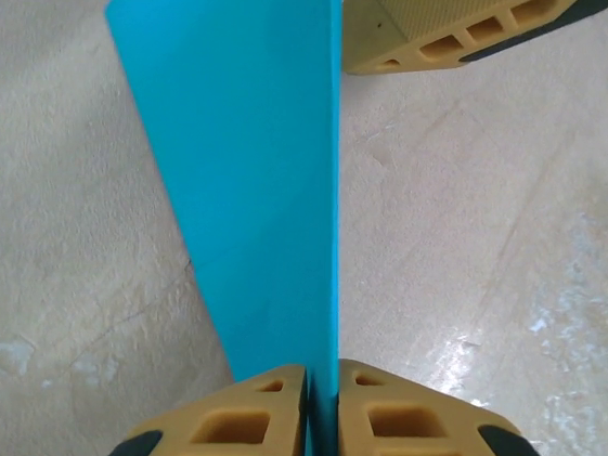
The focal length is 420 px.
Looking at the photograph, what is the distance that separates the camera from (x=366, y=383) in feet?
0.266

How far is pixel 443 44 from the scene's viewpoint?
11.7 centimetres

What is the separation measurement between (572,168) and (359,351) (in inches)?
4.91

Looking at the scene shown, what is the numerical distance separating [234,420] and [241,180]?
0.065m

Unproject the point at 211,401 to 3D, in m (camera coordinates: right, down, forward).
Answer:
(-0.016, 0.030, 0.074)

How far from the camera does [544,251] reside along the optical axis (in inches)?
6.18

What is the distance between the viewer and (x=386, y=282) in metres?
0.139

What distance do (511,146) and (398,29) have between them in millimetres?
86

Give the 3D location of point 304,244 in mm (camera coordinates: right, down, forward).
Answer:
(0, 4, 104)

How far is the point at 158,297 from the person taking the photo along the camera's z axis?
0.400ft

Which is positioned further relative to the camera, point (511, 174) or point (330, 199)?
point (511, 174)

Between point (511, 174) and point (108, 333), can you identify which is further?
point (511, 174)

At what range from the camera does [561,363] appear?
142 millimetres

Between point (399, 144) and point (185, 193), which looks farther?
point (399, 144)

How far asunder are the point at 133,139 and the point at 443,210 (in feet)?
0.360

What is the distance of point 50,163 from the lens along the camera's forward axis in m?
0.128

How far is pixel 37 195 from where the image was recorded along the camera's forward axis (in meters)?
0.124
